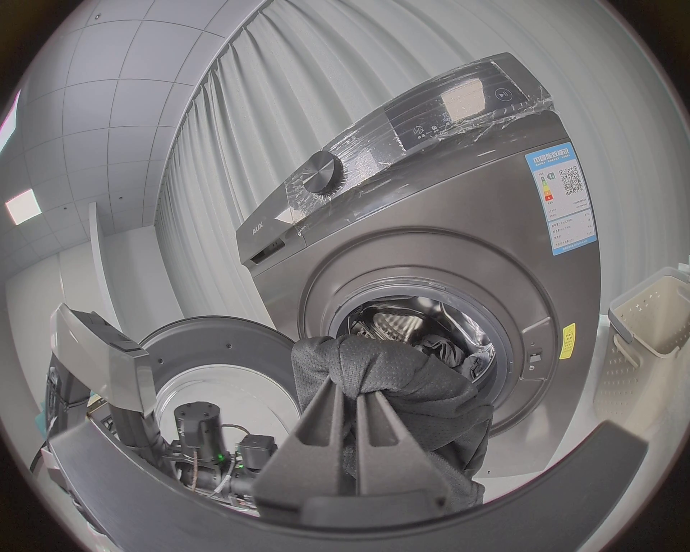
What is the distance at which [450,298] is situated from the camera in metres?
0.21

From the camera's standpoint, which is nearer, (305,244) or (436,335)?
(305,244)

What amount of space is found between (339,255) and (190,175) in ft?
7.21

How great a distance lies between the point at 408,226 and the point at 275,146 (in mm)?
1045

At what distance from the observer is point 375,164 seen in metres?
0.20

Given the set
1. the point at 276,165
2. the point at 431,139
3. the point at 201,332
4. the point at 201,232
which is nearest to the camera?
the point at 431,139

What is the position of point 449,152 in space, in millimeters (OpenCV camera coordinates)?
(109, -129, 159)

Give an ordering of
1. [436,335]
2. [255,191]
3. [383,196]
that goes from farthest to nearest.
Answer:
[255,191] → [436,335] → [383,196]

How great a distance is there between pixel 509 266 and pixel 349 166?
0.741 ft

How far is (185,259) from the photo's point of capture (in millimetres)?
2002

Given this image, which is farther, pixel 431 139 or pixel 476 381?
pixel 476 381

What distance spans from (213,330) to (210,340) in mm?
18

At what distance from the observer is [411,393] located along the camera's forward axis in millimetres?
76

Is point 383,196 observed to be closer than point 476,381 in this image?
Yes

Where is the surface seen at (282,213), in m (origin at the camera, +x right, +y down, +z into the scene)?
(-0.107, -0.105, 0.298)

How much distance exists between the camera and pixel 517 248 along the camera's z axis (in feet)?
0.51

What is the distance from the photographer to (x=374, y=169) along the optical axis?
0.20 m

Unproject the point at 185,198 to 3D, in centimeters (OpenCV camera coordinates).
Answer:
(-177.8, -86.2, 158.9)

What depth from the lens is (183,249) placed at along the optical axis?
6.457 ft

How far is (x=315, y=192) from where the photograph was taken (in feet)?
0.77

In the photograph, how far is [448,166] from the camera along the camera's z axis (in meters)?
0.17

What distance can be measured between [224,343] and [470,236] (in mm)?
401

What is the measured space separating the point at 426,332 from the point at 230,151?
5.161ft
